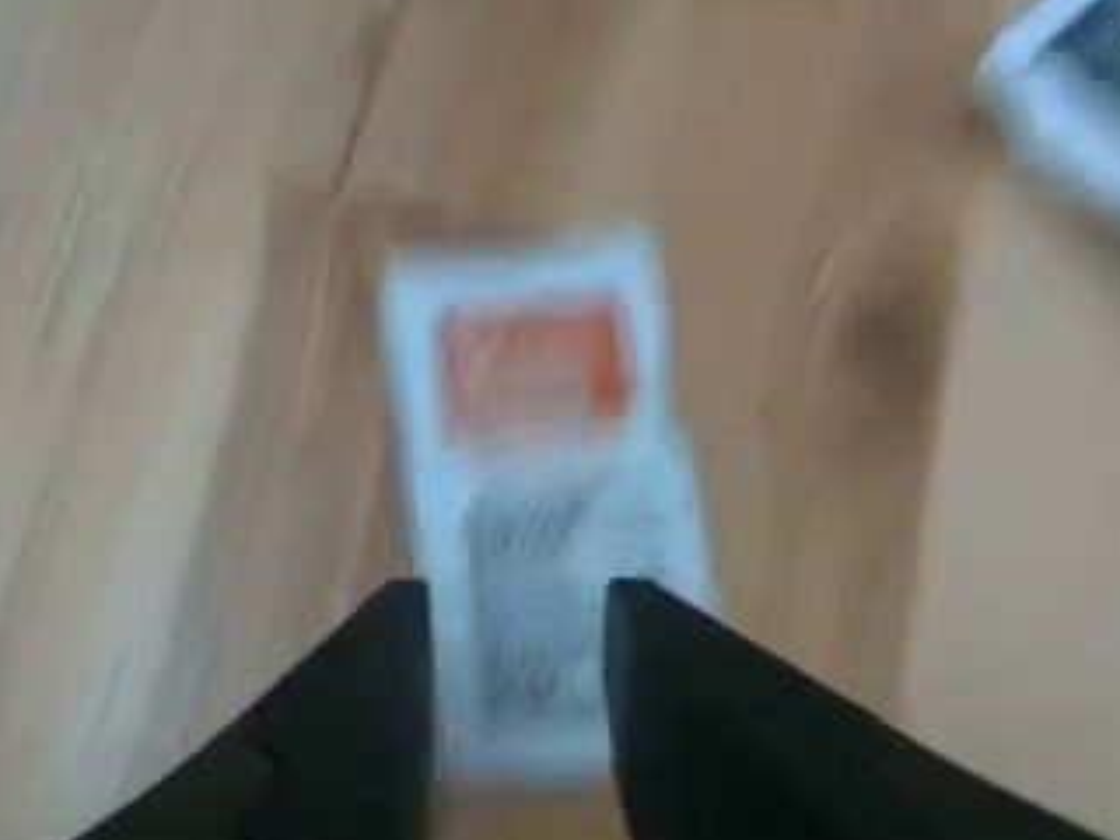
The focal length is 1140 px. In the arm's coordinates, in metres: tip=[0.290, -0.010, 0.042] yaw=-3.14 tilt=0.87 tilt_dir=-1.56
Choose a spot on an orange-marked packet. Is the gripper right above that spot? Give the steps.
Orange-marked packet: pixel (526, 484)
Going straight down, the gripper lands at: (516, 681)
Gap right in the picture ≈ 0.002 m
Gap up in the picture ≈ 0.021 m
Picture right, in the arm's axes = (cos(yaw), sin(yaw)) = (cos(-3.14), sin(-3.14)) = (-1.000, -0.002)
Picture up, in the arm's axes = (-sin(yaw), cos(yaw)) = (0.002, -1.000)
Move = gap right * picture right + gap up * picture up = 0.002 * (-1.000, -0.002) + 0.021 * (0.002, -1.000) = (-0.002, -0.021) m
Goal = tip + move = (0.290, -0.010) + (-0.002, -0.021) = (0.288, -0.031) m
Distance to move = sqrt((-0.002)^2 + (-0.021)^2) = 0.021 m
Lined up (within 0.02 m)? 0.021 >= 0.02, so no
